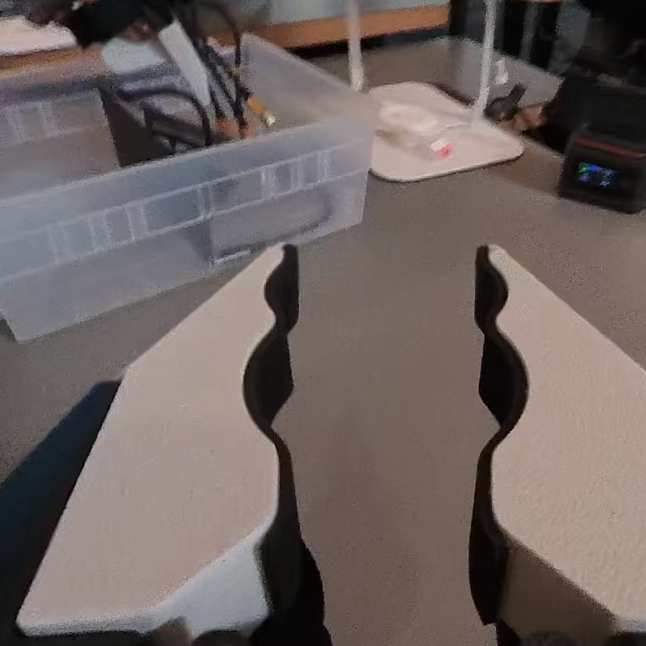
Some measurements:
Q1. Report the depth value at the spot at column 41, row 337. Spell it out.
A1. seventeen inches

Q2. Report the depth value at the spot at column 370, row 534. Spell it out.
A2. twelve inches

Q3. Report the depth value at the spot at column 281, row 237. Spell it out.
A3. nineteen inches

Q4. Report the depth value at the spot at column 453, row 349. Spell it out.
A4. sixteen inches

